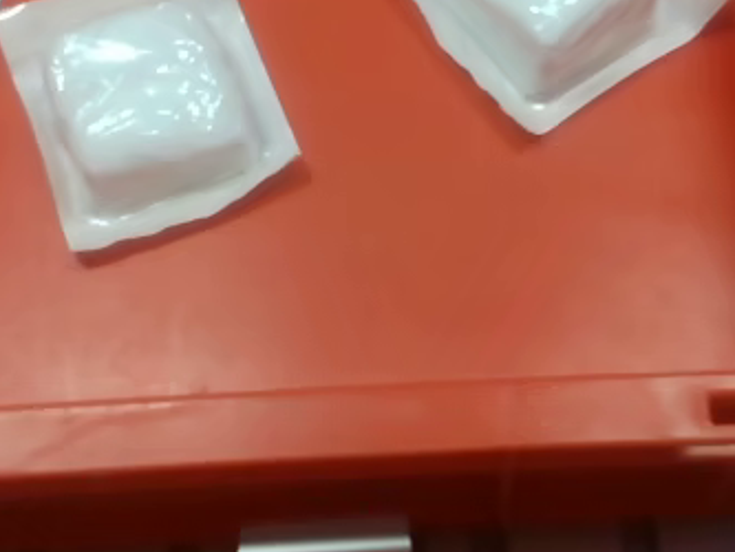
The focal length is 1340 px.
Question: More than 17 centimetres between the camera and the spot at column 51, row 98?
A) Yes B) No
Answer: A)

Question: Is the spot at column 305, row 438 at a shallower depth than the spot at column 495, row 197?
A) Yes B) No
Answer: A)

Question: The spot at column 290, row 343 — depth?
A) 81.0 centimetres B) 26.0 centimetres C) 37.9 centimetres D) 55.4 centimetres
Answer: C)

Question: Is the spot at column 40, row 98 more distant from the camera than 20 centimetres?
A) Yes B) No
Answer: A)

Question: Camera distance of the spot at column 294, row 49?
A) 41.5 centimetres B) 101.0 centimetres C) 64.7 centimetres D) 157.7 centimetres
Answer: A)

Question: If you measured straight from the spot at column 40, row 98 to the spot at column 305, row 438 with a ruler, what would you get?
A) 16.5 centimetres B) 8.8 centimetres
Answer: A)

